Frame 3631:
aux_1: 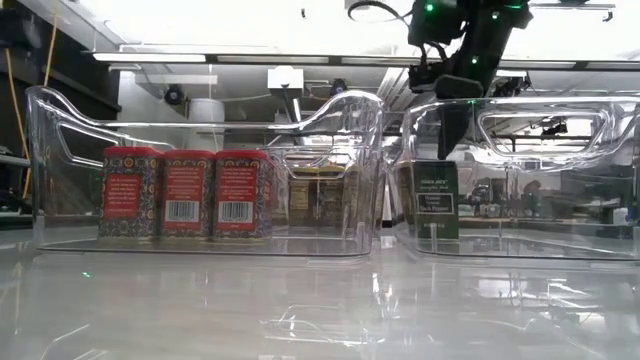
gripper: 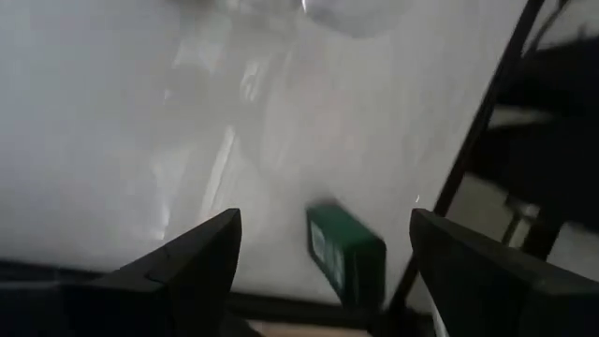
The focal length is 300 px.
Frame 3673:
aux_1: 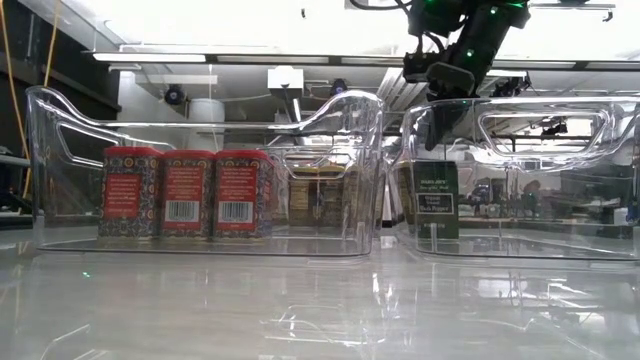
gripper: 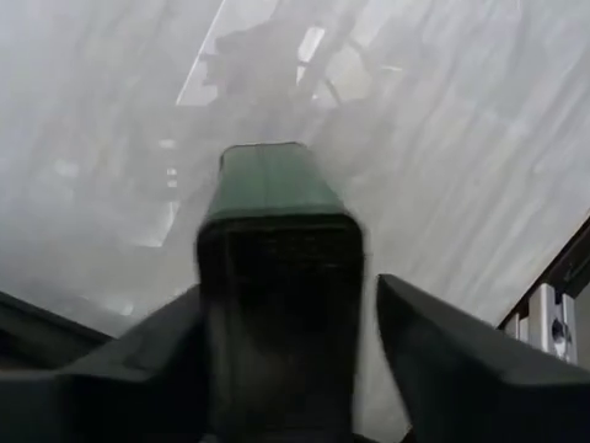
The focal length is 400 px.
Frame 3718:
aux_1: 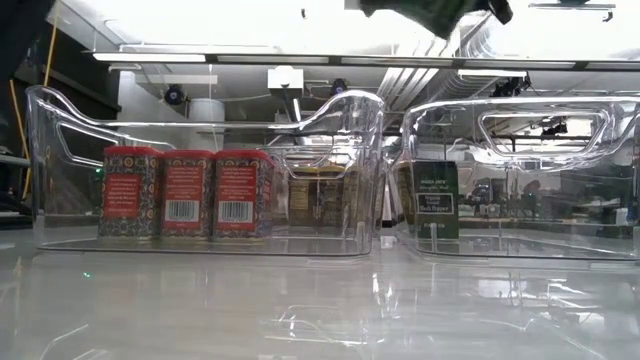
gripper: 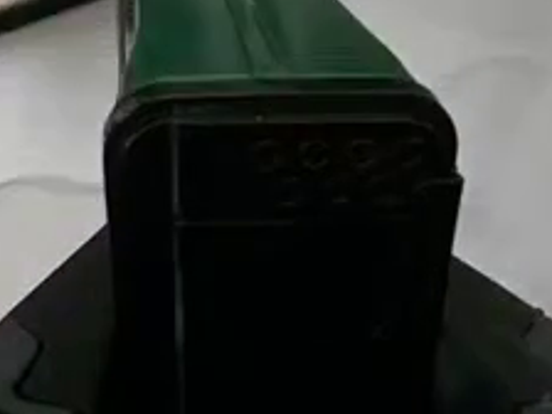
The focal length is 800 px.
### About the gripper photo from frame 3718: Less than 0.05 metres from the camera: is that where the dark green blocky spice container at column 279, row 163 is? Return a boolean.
False

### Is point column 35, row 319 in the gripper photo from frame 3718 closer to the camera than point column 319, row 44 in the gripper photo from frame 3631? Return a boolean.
True

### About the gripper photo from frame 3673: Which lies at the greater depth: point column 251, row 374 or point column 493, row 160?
Point column 493, row 160.

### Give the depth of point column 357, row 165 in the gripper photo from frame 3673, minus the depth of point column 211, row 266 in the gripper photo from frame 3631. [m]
0.080 metres.

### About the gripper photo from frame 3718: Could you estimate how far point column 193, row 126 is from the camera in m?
Approximately 0.065 metres.

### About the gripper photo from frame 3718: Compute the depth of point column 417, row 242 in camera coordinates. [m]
Approximately 0.072 metres.

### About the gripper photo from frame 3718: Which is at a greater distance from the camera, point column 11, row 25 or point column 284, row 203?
Point column 11, row 25.

